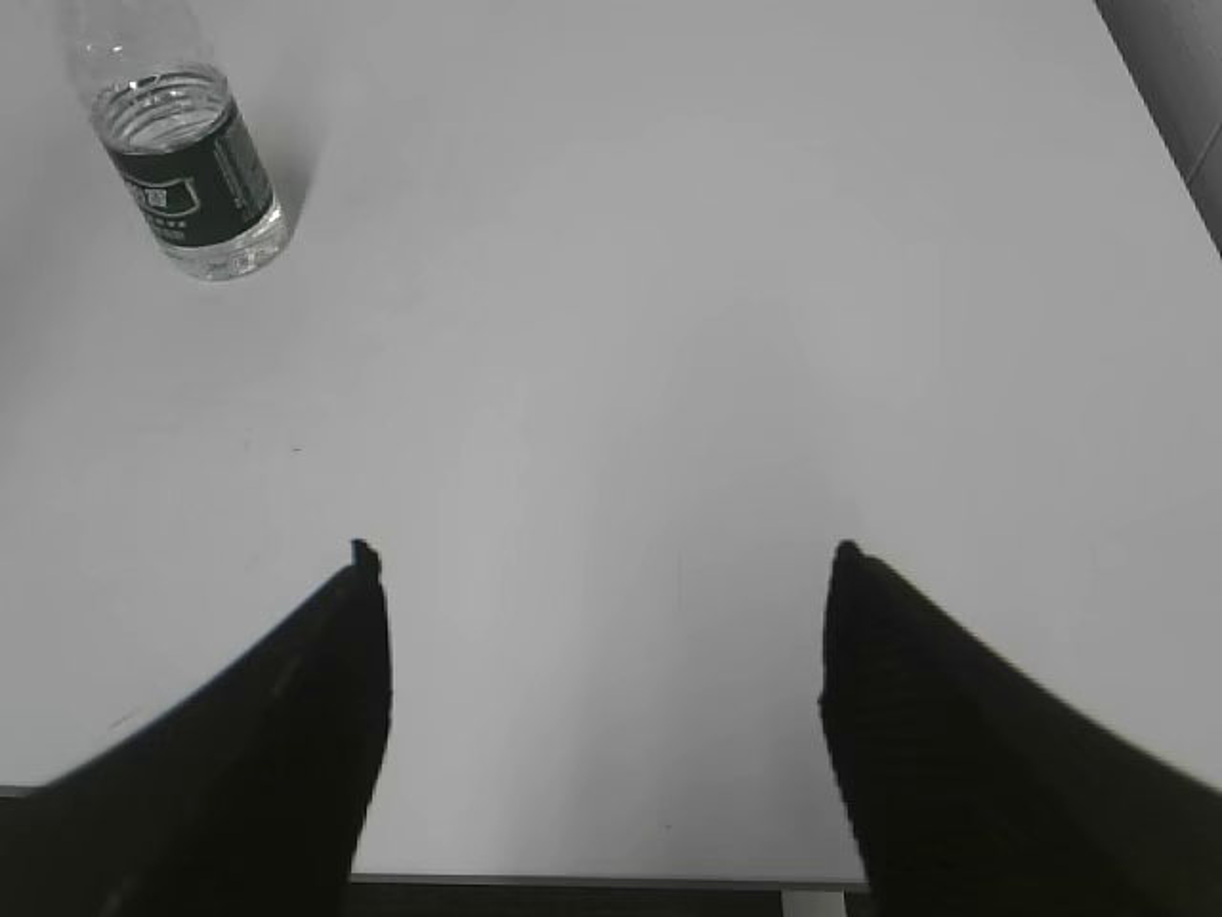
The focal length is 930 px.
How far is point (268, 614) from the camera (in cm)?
35.4
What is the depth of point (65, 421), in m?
0.409
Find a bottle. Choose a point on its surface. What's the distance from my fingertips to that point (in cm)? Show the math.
Where the fingertips would meet: at (606, 620), depth ≈ 12.1 cm
Bottle: at (155, 94), depth ≈ 38.3 cm
Ahead = object depth - fingertip depth = 38.3 - 12.1 = 26.2 cm
Right of the fingertips ≈ -18.5 cm
Down from the fingertips ≈ -15.9 cm
Straight-line distance = √(ahead² + right² + down²) = √(26.2² + (-18.5)² + (-15.9)²) = 35.8 cm
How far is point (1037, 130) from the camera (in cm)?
52.1
